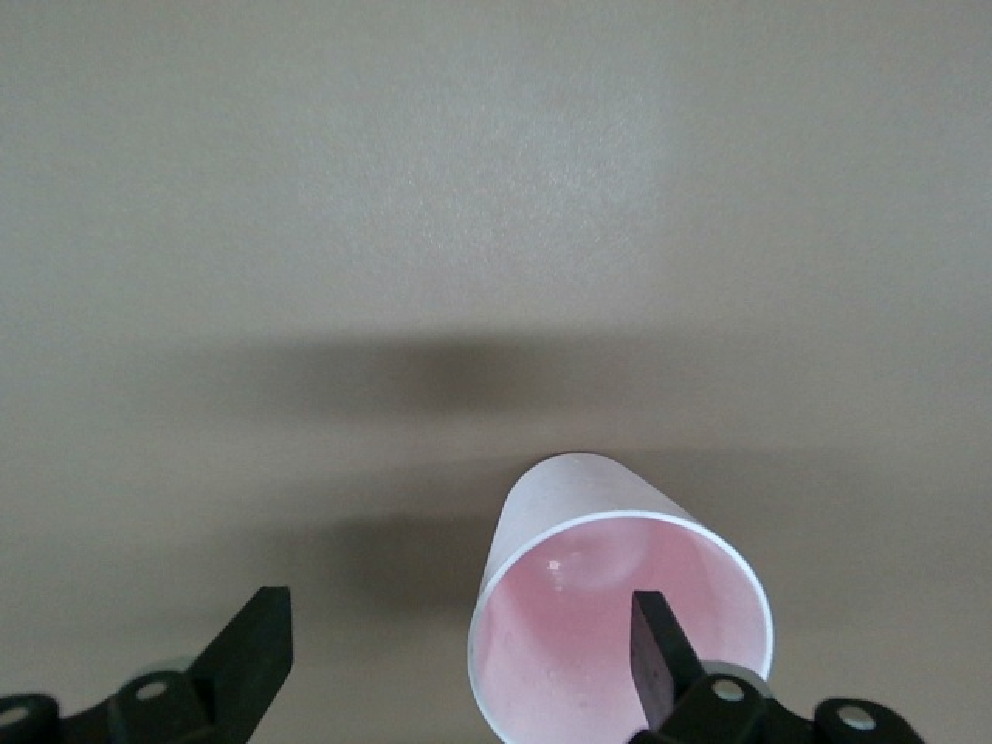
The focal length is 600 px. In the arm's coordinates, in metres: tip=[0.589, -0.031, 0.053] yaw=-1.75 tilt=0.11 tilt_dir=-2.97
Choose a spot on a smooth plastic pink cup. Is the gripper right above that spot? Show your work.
Smooth plastic pink cup: pixel (586, 535)
Going straight down, the gripper lands at: (467, 512)
Error right in the picture ~ 0.045 m
Error up in the picture ~ -0.011 m
Picture right, in the arm's axes = (cos(yaw), sin(yaw)) = (cos(-1.75), sin(-1.75)) = (-0.178, -0.984)
Picture up, in the arm's axes = (-sin(yaw), cos(yaw)) = (0.984, -0.178)
Move = error right * picture right + error up * picture up = 0.045 * (-0.178, -0.984) + (-0.011) * (0.984, -0.178) = (-0.019, -0.042) m
New position = tip + move = (0.589, -0.031) + (-0.019, -0.042) = (0.570, -0.073) m
Distance to move = sqrt((-0.019)**2 + (-0.042)**2) = 0.046 m
Lined up (within 0.02 m)? 0.046 >= 0.02, so no
